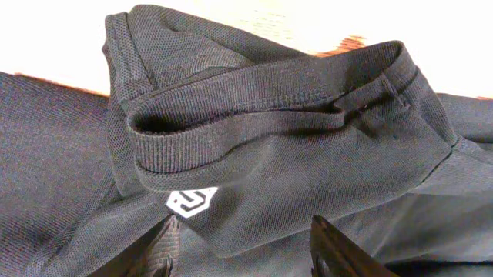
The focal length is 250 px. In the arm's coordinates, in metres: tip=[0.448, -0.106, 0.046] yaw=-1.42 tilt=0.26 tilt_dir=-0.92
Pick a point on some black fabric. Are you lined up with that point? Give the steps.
Black fabric: at (326, 137)
Where the gripper would land: (225, 167)
Error right in the image ≈ 0.058 m
Error up in the image ≈ 0.017 m
Image right, in the arm's axes = (cos(yaw), sin(yaw)) = (cos(-1.42), sin(-1.42)) = (0.150, -0.989)
Image up, in the arm's axes = (-sin(yaw), cos(yaw)) = (0.989, 0.150)
Move = error right × image right + error up × image up = 0.058 × (0.150, -0.989) + 0.017 × (0.989, 0.150) = (0.026, -0.055) m
New position = tip + move = (0.448, -0.106) + (0.026, -0.055) = (0.474, -0.161) m
Length of the move = √(0.026² + (-0.055)²) = 0.061 m
Lined up (within 0.02 m)? 0.061 ≥ 0.02, so no
